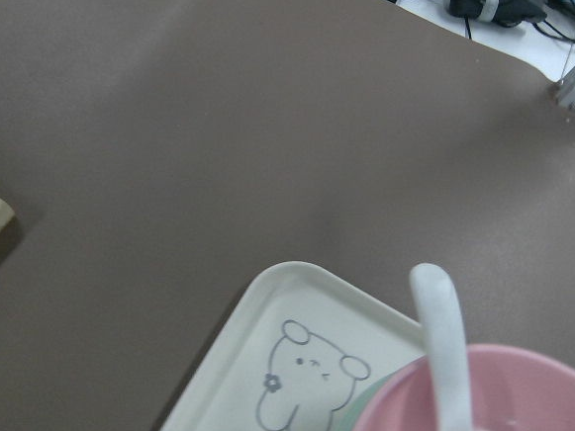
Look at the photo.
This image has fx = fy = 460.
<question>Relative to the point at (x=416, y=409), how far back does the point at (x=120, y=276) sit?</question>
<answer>8.1 centimeters</answer>
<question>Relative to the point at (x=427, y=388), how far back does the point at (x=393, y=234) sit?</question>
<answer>12.3 centimeters</answer>
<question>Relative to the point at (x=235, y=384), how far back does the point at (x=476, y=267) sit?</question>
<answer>5.6 centimeters</answer>
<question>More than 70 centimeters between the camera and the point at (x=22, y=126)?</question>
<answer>No</answer>
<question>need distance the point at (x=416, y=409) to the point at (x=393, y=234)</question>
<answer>14.1 centimeters</answer>
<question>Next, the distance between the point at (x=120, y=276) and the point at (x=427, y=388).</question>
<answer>18.9 centimeters</answer>
